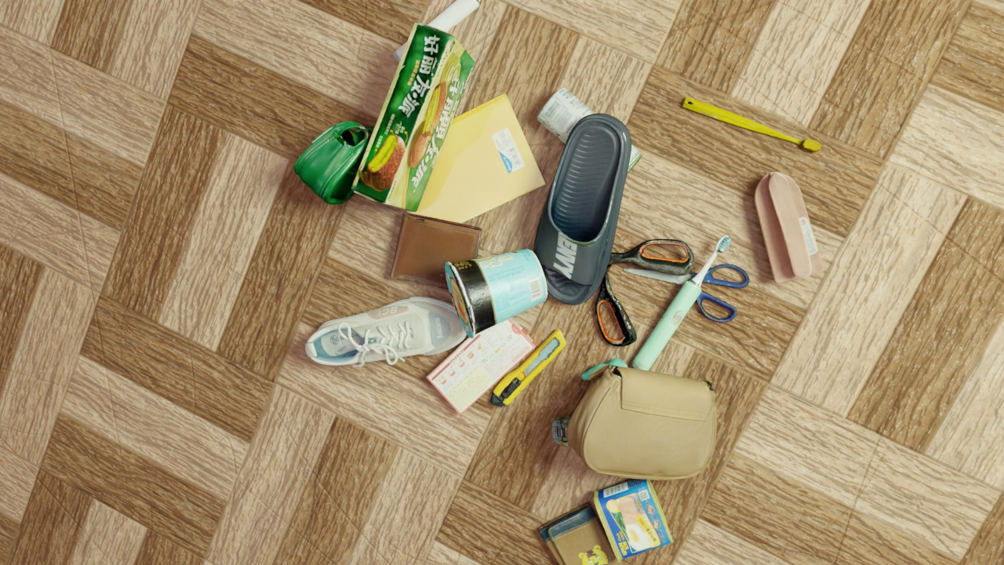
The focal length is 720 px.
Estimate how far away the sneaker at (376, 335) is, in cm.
105.3
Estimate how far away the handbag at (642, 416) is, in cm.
97.4
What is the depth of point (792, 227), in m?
0.92
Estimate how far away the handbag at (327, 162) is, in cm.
101.7
